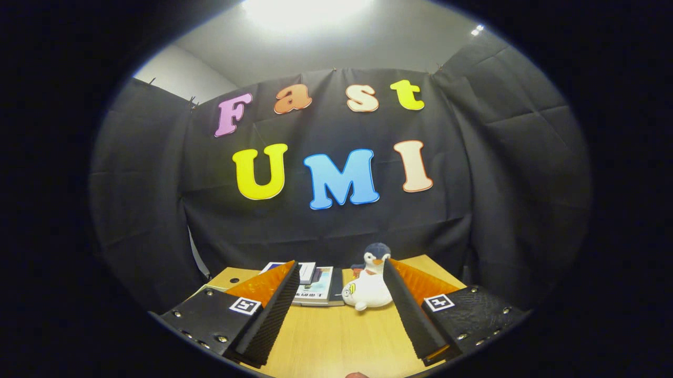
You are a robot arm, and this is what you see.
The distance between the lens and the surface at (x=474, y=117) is 0.576 m.
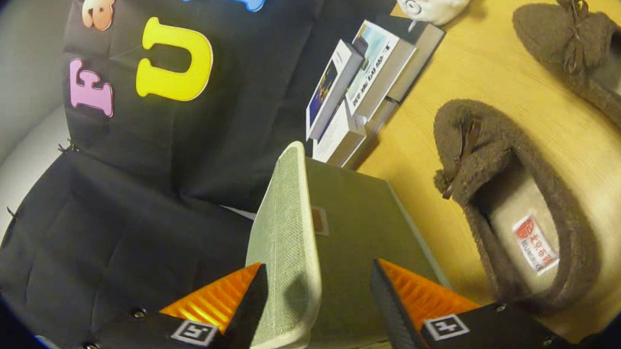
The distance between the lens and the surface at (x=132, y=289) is 0.645 m.
